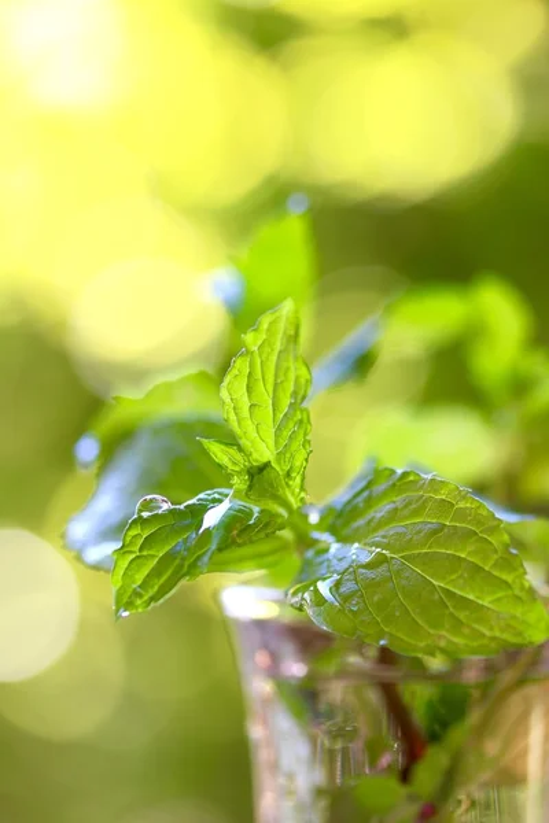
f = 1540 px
Distance of the mint sprig located at (268, 413) relative to the plant stem located at (402, 719)?
=> About 51 millimetres.
